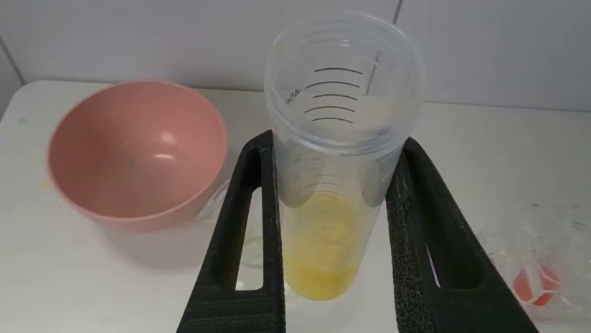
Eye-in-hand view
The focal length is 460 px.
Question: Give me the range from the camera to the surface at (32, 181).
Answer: 45.2 centimetres

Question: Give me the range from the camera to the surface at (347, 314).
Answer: 40.6 centimetres

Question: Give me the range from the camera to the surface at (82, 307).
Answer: 39.3 centimetres

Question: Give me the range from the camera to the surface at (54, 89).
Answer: 51.3 centimetres

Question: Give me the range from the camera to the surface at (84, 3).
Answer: 43.2 centimetres

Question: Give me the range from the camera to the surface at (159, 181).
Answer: 44.7 centimetres

